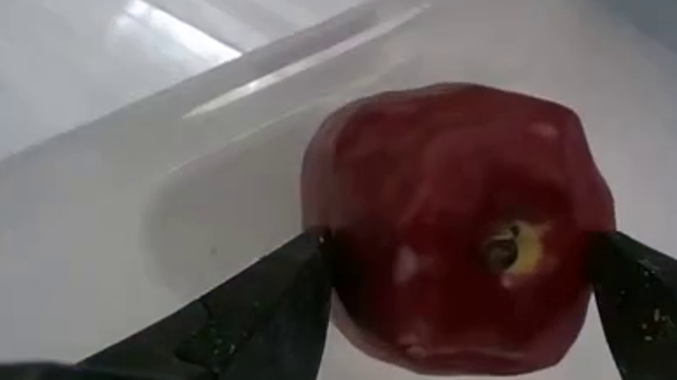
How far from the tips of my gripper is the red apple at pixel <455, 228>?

0.5 inches

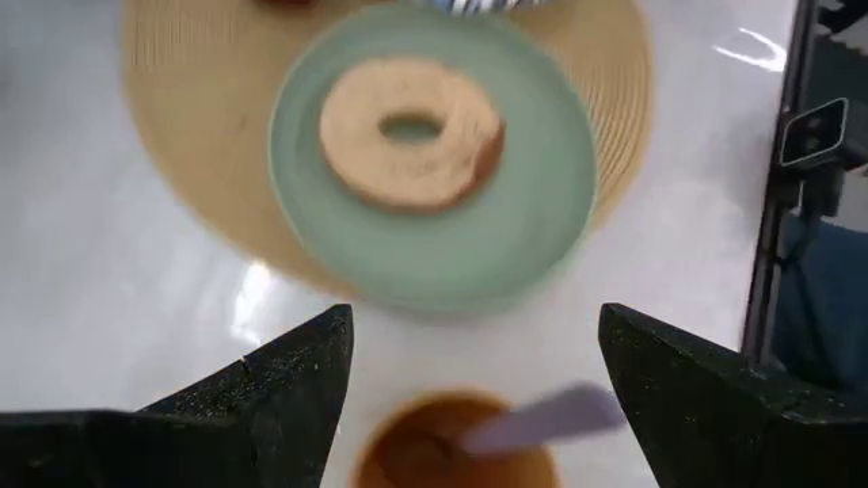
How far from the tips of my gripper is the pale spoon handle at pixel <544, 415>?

2.3 inches

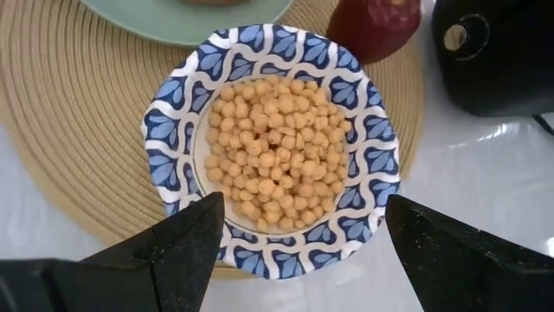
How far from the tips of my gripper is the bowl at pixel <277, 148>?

4.3 inches

